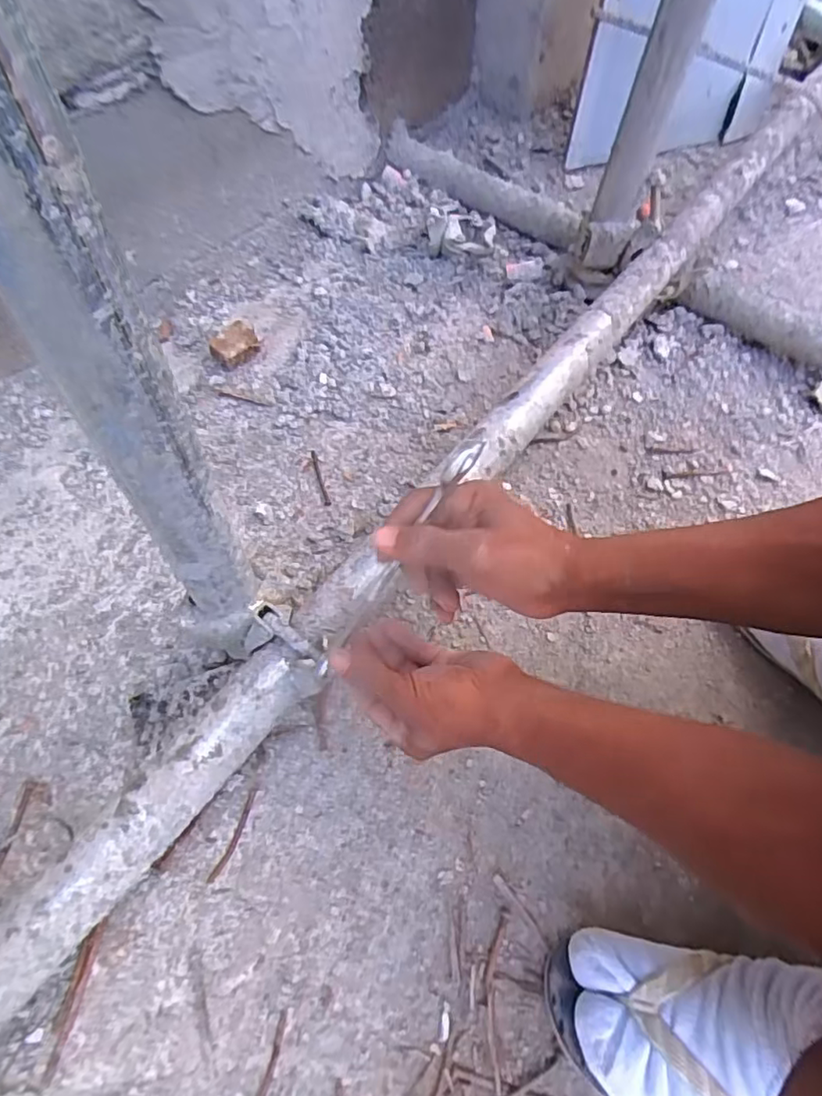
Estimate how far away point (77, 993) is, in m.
0.408
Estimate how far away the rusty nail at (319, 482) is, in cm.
63.6
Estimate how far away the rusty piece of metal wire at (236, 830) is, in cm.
46.0
